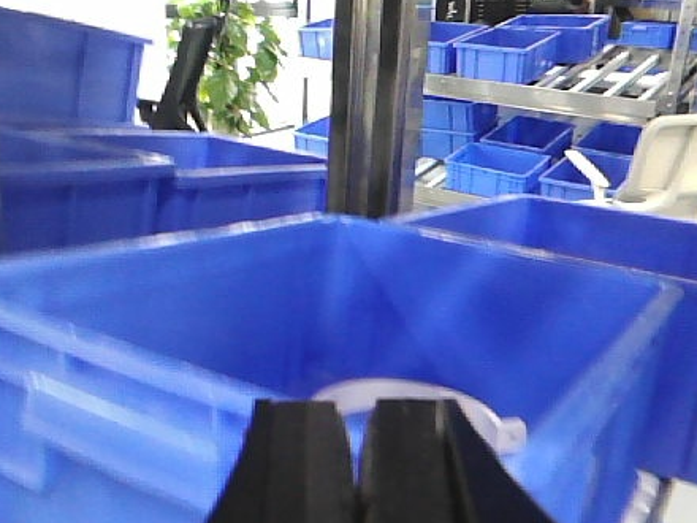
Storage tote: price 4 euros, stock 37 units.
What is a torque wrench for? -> It tightens bolts or nuts to a set torque.
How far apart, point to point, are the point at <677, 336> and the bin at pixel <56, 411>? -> 19.3 inches
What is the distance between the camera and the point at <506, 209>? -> 41.3 inches
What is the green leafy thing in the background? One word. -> Plant
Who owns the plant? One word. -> Unknown
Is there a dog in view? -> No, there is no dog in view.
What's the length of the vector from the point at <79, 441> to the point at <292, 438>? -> 9.8 inches
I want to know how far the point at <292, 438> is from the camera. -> 4.1 inches
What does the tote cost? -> The tote costs 4 euros.
